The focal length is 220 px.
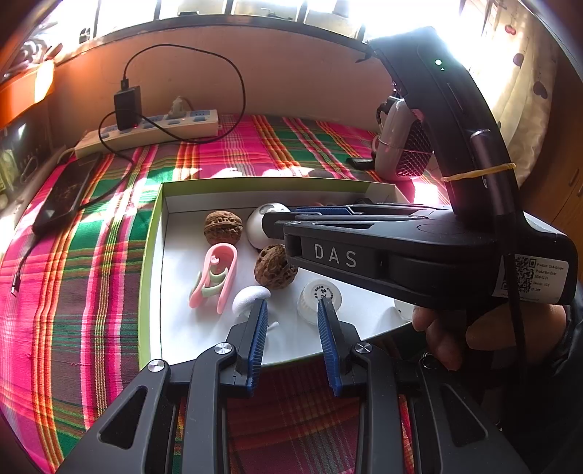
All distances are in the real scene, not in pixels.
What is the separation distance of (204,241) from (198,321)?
68mm

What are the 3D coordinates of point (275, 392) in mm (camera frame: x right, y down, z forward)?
(-10, 87, 115)

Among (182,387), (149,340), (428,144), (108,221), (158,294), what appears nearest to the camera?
(182,387)

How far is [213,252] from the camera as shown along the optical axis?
0.486 feet

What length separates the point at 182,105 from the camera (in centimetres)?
28.5

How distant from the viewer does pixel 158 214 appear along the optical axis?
147 millimetres

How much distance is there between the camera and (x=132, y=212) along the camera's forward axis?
177 mm

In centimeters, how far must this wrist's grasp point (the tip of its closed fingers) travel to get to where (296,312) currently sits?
2.3

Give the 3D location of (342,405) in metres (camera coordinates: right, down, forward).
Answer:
(0.032, 0.100, 0.115)

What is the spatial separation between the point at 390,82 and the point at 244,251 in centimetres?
53.0

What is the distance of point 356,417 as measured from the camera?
0.360 ft

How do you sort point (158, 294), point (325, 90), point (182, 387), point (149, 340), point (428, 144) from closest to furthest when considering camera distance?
point (182, 387), point (149, 340), point (158, 294), point (428, 144), point (325, 90)

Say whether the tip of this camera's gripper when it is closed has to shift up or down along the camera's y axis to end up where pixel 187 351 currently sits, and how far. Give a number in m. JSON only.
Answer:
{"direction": "down", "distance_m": 0.029}

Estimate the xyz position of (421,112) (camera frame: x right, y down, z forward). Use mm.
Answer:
(44, -46, 57)

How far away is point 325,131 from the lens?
40.8cm

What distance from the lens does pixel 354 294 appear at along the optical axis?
0.171 m

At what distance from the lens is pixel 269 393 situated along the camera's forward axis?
0.372 feet

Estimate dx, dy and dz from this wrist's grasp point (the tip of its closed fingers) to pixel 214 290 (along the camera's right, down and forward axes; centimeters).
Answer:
(-4.9, -0.8, 0.5)

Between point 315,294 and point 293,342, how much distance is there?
35 millimetres

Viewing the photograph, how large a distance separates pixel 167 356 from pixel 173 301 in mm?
38

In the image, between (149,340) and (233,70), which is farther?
(233,70)

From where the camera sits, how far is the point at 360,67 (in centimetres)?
35.7

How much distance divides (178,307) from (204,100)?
1.318 feet

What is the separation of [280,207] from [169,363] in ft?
0.460

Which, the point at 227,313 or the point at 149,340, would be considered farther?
the point at 227,313

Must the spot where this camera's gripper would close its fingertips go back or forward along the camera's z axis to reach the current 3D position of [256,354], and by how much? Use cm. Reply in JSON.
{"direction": "back", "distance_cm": 5.0}

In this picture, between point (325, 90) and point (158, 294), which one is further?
point (325, 90)
